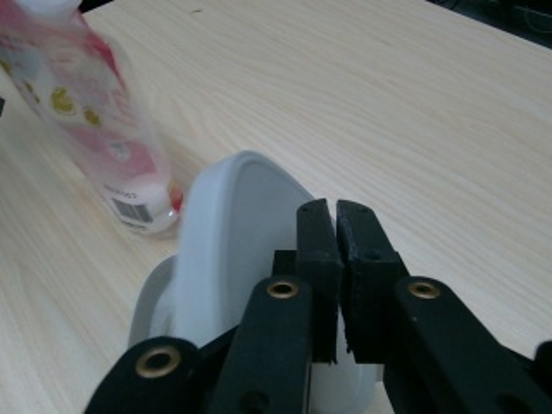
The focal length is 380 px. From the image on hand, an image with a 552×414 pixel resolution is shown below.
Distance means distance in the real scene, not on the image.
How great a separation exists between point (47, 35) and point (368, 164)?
0.780ft

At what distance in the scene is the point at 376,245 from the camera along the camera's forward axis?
8.3 cm

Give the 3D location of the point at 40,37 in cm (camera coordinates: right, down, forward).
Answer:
(-10.2, -7.4, 16.8)

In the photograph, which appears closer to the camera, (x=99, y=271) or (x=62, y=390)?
(x=62, y=390)

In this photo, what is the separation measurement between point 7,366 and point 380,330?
0.267 meters

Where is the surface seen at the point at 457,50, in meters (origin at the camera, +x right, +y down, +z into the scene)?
(0.204, -0.175, 0.404)

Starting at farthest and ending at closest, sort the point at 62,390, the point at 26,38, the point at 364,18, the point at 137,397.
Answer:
1. the point at 364,18
2. the point at 62,390
3. the point at 26,38
4. the point at 137,397

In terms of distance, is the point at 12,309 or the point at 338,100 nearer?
the point at 12,309

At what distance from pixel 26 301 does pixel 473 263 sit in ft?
1.045

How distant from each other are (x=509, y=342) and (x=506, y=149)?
17.3 cm

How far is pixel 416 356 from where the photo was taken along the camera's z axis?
0.196ft

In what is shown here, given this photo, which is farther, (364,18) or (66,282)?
(364,18)

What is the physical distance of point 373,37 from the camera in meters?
0.430

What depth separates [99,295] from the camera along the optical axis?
0.890 feet

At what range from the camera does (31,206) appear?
12.73 inches

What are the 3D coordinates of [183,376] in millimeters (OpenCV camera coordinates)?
(-13, 25, 55)

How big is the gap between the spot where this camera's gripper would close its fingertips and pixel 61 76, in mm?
152

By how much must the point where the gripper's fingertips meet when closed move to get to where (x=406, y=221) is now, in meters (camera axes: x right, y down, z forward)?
(0.085, 0.005, 0.173)

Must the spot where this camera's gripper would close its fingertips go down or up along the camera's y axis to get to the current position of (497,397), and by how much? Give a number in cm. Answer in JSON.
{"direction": "down", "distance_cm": 1.8}

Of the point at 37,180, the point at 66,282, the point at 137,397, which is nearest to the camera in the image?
the point at 137,397

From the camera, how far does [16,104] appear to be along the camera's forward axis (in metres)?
0.402

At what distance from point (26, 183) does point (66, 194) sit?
0.042 meters

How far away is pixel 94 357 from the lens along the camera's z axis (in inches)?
9.70

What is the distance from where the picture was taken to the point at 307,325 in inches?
2.45

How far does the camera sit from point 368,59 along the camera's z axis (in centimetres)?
40.6

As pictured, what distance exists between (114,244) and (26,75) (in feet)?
0.472

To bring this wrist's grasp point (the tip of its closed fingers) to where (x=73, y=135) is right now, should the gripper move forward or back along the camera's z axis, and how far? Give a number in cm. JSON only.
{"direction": "forward", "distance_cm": 9.8}
